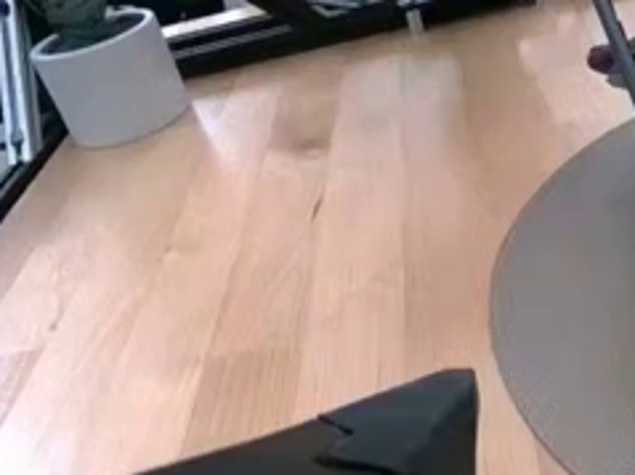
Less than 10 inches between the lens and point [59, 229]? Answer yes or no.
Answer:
no
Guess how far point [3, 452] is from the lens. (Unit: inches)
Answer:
approximately 16 inches
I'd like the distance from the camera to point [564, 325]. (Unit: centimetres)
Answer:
approximately 34 centimetres
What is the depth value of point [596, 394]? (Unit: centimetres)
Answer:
approximately 30 centimetres
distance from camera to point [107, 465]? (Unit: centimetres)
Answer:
approximately 37 centimetres
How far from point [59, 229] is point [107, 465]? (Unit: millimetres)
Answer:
approximately 249 millimetres
